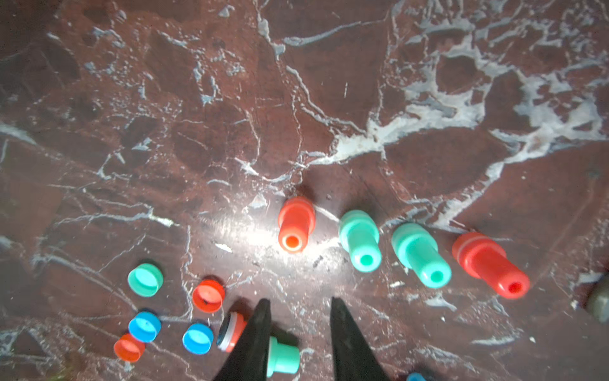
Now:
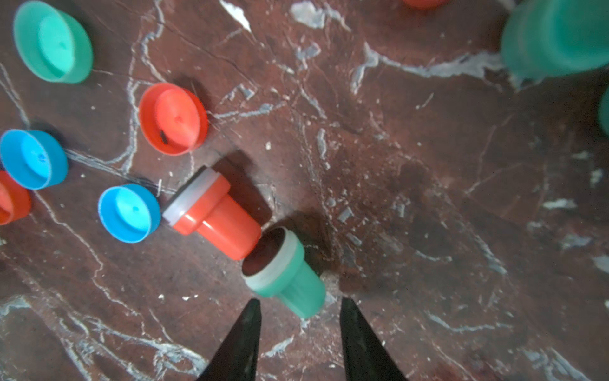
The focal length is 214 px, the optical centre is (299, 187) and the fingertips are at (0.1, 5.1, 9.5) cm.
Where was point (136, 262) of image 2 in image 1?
[206, 358]
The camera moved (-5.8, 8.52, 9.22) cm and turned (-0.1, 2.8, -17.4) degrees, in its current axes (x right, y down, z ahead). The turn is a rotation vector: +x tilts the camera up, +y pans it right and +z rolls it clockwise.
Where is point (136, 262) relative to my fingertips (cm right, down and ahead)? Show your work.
In image 1: (206, 358)
Lens distortion: small, but non-square pixels can throw off triangulation
Depth ≈ 11.8 cm
Right of the camera ≈ -9.0 cm
Down from the camera ≈ 3.8 cm
From the fingertips = (right, down, depth) − fingertips = (-9.0, 3.8, 11.8) − (0.1, 5.1, 9.5) = (-9.1, -1.3, 2.3) cm
Between the fingers? no
